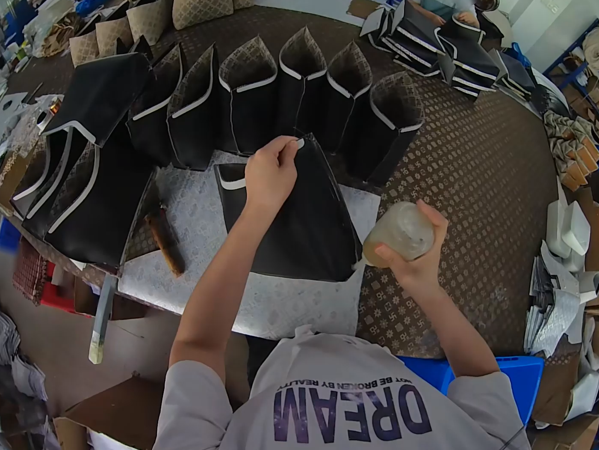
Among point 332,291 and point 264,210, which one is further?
point 332,291

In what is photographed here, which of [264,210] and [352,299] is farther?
[352,299]

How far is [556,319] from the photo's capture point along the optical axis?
0.599 meters

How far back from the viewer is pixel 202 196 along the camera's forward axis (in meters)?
0.697

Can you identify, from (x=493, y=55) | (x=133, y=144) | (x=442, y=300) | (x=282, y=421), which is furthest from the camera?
(x=493, y=55)

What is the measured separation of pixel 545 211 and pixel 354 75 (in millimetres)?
1112

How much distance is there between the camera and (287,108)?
0.680m

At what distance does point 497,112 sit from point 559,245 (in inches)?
29.99

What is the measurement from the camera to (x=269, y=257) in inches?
17.24

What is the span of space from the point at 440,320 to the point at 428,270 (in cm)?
8.6

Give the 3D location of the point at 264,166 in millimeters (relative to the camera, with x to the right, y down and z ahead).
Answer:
(-47, -79, 348)

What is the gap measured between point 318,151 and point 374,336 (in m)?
0.492

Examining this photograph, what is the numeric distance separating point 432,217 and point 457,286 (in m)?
0.545

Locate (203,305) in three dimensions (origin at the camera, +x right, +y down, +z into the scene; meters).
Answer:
(-0.129, 0.106, 0.324)

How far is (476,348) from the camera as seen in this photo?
1.021ft

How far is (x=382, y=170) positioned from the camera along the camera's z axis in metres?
0.665

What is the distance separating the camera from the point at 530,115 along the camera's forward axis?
1.138 m

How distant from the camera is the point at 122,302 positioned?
1.043 metres

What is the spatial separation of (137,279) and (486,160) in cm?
130.5

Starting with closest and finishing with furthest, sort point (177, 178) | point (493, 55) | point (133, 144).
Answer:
1. point (133, 144)
2. point (177, 178)
3. point (493, 55)

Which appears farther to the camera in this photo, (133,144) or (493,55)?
(493,55)

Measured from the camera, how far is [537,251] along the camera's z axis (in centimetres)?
79.0

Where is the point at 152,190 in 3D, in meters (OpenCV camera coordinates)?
(-0.430, -0.101, 0.677)
